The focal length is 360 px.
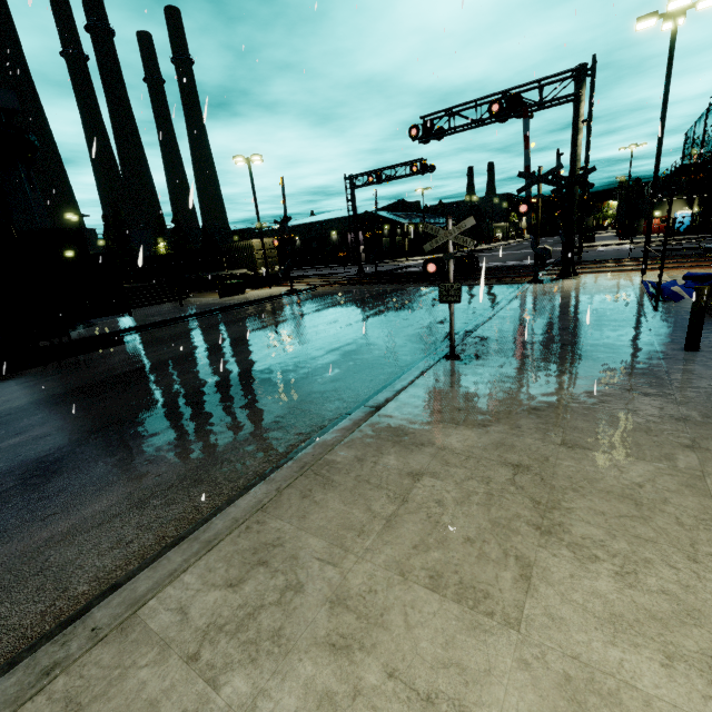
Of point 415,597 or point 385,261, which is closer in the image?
point 415,597

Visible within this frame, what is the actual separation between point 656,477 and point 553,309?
8744mm

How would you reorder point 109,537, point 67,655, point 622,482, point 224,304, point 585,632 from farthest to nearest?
point 224,304 > point 109,537 > point 622,482 > point 67,655 > point 585,632

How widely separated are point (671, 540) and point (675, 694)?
127cm

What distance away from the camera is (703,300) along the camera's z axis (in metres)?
6.40

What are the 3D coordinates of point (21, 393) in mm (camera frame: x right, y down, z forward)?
(-8928, 995, 9508)

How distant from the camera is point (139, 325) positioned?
1731cm

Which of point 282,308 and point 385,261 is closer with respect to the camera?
point 282,308

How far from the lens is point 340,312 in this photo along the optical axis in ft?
54.4

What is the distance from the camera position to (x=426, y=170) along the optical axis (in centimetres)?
2839

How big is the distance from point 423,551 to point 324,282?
28737 millimetres

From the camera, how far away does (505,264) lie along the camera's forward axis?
3197cm

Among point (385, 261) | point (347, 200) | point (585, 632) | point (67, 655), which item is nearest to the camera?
point (585, 632)

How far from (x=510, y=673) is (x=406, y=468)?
2.12m

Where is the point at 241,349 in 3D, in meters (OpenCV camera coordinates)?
(-3.71, -0.20, 11.57)

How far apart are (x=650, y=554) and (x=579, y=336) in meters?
6.56

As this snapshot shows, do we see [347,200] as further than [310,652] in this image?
Yes

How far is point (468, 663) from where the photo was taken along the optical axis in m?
2.18

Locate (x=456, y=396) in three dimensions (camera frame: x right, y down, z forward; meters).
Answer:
(1.66, 0.67, 5.86)

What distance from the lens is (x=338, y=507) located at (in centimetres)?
362

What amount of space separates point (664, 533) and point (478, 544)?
1.51m

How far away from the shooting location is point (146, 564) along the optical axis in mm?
3430

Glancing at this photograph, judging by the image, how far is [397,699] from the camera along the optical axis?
2.05 m
